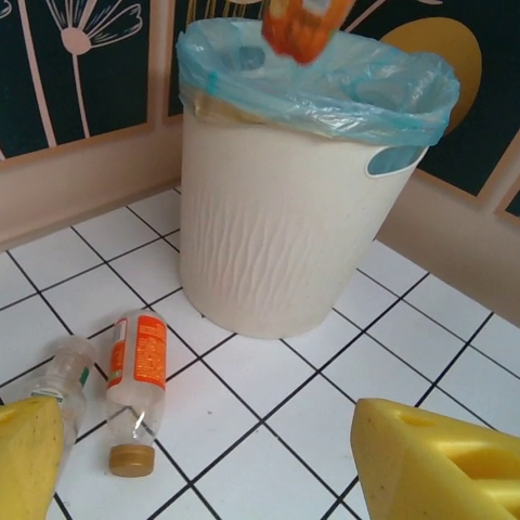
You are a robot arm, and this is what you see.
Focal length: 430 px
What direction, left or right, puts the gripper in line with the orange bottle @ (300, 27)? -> right
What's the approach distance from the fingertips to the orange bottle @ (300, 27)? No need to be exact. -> 33 cm
